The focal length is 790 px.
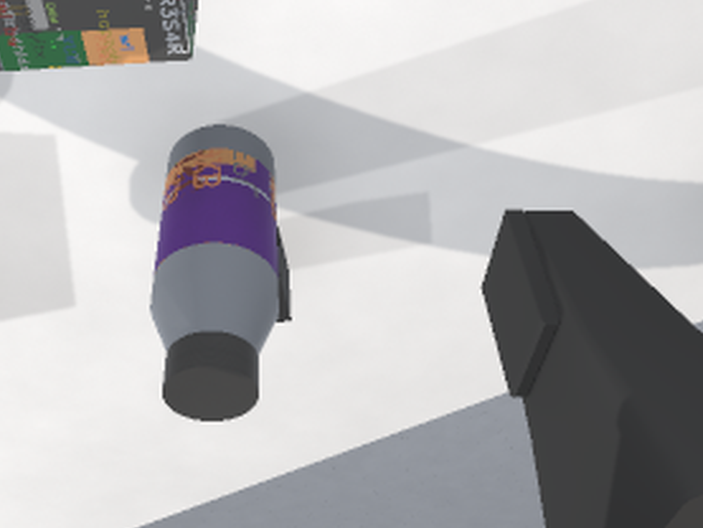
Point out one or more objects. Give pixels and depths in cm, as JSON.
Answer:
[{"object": "bottle", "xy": [216, 272], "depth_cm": 25.2}]

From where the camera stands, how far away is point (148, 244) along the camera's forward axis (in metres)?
0.349

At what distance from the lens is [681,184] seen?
0.350 metres

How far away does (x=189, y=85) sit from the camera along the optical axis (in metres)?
0.289

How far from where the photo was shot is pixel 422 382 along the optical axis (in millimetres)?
443

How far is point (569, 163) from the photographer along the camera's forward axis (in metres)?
0.336

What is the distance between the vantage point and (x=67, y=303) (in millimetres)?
373

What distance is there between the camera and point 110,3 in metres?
0.211

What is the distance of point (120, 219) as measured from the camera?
33.6cm
